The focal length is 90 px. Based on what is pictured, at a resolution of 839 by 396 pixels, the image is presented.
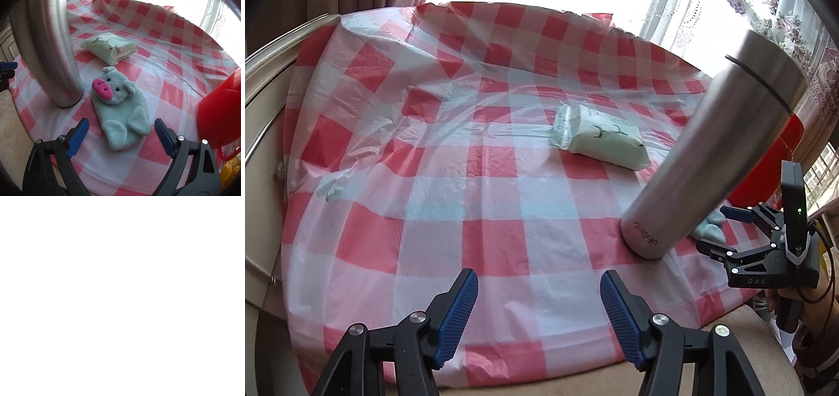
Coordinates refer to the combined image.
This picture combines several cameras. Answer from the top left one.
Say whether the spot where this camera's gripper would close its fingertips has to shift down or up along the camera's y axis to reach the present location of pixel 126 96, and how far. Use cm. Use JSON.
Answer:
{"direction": "up", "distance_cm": 3.4}

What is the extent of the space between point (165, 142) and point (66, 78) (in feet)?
0.434

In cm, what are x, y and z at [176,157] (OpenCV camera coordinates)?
(4.0, 4.7, 4.8)

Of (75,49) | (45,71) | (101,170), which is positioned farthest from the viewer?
(75,49)

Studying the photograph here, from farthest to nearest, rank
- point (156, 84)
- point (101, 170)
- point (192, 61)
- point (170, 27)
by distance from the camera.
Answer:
1. point (170, 27)
2. point (192, 61)
3. point (156, 84)
4. point (101, 170)

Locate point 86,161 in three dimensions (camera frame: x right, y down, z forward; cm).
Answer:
(-4.8, 9.1, 9.4)

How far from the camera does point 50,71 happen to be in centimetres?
7.3

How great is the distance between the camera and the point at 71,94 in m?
0.119

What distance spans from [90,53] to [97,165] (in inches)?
9.57

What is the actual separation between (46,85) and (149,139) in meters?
0.157

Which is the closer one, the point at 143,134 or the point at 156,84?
the point at 143,134

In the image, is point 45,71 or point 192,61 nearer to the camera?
point 45,71

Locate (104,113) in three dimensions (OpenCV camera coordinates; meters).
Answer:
(-0.023, 0.026, 0.123)

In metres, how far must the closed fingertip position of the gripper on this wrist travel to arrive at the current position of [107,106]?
0.029

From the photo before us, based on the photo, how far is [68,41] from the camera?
2.98 inches

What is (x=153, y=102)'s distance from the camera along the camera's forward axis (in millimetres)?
159

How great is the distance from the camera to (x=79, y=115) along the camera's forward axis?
5.09 inches

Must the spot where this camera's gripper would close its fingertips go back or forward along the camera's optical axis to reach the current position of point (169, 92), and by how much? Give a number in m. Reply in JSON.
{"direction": "forward", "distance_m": 0.048}

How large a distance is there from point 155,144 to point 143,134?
3.9cm

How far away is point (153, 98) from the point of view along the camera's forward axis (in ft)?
0.537

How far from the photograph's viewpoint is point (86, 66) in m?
0.188

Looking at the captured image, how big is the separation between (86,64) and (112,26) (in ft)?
1.041

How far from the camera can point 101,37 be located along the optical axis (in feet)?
0.627

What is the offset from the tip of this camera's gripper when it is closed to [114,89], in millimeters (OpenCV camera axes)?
(-12, -42, 5)

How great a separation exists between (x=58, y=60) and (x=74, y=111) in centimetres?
8.5

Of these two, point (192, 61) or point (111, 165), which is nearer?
point (111, 165)

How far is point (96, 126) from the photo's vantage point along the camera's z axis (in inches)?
4.90
